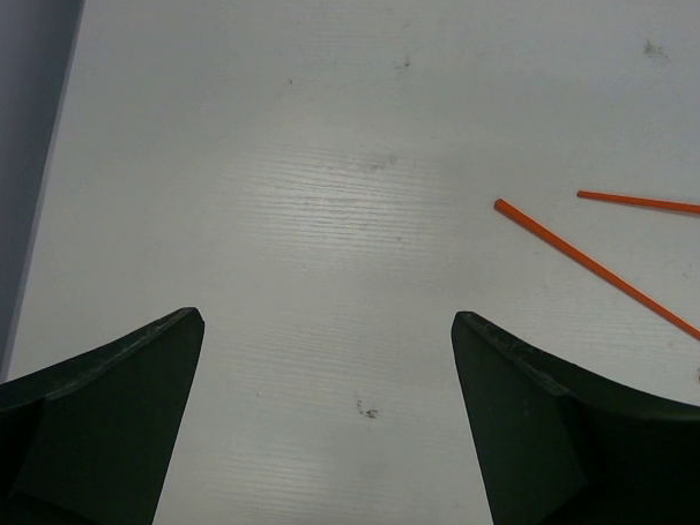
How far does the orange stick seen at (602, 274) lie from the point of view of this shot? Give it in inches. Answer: 12.8 inches
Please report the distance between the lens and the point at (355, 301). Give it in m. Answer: 0.336 meters
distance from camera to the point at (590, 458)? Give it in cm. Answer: 6.8 centimeters
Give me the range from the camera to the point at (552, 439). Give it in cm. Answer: 8.1 centimeters
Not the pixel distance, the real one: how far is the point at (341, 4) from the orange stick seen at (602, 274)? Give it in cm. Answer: 29.9 centimeters
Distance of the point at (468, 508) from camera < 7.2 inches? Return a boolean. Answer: False
